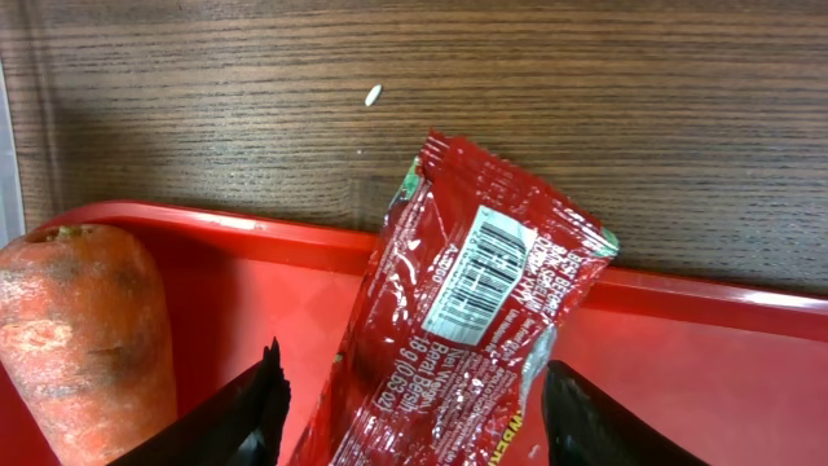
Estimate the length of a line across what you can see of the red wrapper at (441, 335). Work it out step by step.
Physical size ≈ 5.1 cm
Opposite edges: (360, 291), (530, 384)
Size in the image = √((530 − 360)² + (384 − 291)²) = 194 px
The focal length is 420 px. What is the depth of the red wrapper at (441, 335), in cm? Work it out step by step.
Distance from the camera = focal length × physical size ÷ size in the image = 420 × 5.1 ÷ 194 = 11.0 cm
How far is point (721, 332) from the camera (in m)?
0.13
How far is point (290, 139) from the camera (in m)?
0.13
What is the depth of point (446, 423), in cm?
10.9
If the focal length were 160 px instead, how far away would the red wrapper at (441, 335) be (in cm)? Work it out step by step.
Distance from the camera = focal length × physical size ÷ size in the image = 160 × 5.1 ÷ 194 = 4.2 cm
